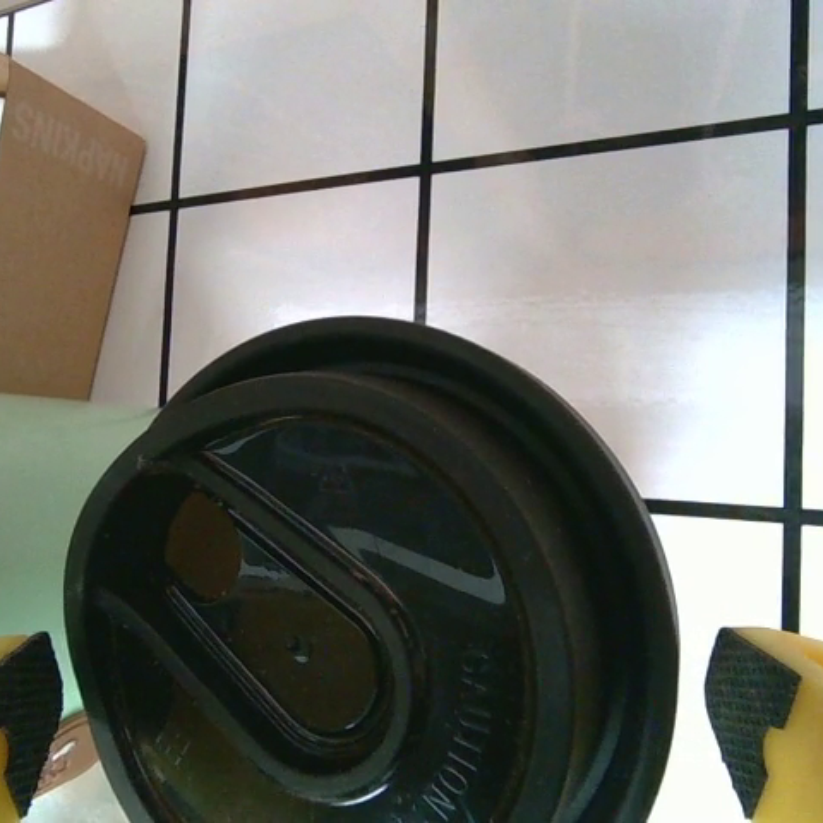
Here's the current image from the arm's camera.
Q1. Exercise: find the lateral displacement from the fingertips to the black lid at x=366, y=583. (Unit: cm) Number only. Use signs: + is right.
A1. -0.2

